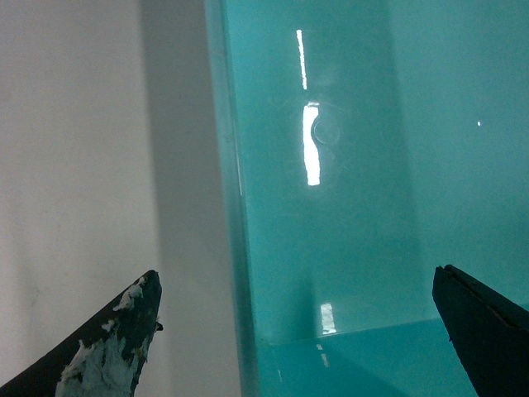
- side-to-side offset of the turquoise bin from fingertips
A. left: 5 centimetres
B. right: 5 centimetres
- B
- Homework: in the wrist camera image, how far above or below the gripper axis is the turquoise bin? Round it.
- Up: 2 centimetres.
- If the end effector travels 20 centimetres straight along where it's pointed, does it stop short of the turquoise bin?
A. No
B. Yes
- A
